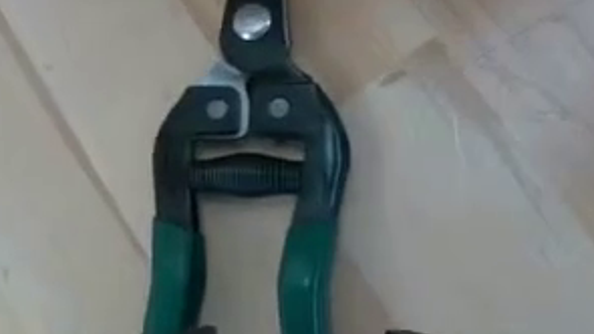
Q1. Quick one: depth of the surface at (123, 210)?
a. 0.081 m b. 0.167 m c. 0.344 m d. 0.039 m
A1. b

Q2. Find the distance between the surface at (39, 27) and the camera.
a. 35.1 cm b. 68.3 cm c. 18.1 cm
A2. c

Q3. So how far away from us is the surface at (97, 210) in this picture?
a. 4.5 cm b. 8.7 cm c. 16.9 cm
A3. c

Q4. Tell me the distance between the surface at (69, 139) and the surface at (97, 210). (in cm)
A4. 2.1 cm.

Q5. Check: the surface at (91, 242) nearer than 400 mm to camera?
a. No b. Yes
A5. b

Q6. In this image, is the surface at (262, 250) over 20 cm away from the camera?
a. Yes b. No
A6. b

